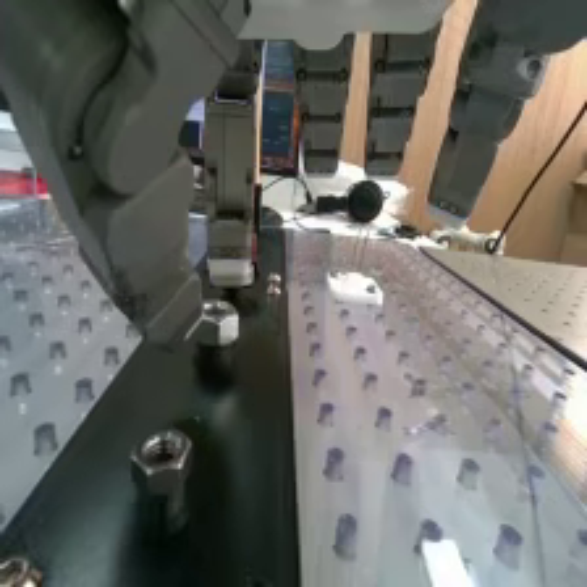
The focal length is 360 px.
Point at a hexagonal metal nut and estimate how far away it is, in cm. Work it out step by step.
Pixel: (161, 465)
Endpoints: (132, 462), (189, 462)
Apparent span = 189 - 132 = 57 px
True span: about 1.3 cm
Distance from the camera = focal length * true span / apparent span = 360 * 1.3 / 57 = 8.2 cm
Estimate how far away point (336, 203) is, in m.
1.128
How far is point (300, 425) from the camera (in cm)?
13.7
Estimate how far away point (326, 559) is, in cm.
9.2
